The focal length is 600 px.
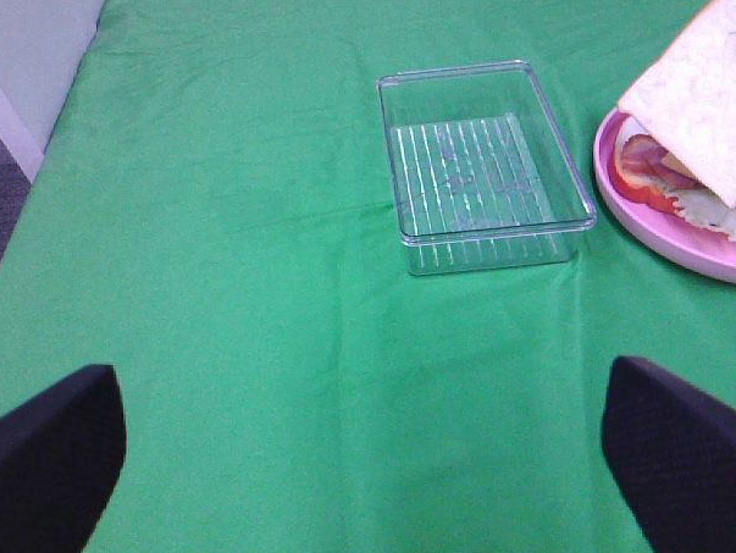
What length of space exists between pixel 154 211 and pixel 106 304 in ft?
0.302

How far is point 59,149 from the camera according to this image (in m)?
0.549

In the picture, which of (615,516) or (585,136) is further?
(585,136)

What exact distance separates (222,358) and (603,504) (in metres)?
0.248

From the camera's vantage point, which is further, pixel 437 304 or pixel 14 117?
pixel 14 117

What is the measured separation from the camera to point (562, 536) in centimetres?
33.7

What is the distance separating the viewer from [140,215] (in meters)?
0.495

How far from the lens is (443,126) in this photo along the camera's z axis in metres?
0.540

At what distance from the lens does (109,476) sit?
0.380 feet

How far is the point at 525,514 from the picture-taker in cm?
34.4

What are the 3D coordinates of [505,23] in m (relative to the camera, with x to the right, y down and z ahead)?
(0.146, -0.267, 0.629)

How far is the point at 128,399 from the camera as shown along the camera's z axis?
1.306 ft

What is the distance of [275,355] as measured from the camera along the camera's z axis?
1.348 ft

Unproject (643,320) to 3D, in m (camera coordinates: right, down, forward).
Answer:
(0.185, 0.029, 0.410)

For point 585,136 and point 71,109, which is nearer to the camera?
point 585,136

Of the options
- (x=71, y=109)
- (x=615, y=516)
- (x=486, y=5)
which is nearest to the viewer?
(x=615, y=516)

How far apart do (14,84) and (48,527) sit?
1.753ft

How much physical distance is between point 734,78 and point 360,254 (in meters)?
0.268

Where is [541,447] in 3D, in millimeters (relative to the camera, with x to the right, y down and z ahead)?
(102, 101, 365)

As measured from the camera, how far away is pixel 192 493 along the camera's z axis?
361mm

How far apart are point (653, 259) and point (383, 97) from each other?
254mm

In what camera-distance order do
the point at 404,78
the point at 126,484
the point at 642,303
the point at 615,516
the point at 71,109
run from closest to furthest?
the point at 615,516
the point at 126,484
the point at 642,303
the point at 404,78
the point at 71,109

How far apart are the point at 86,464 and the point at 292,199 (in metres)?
0.402
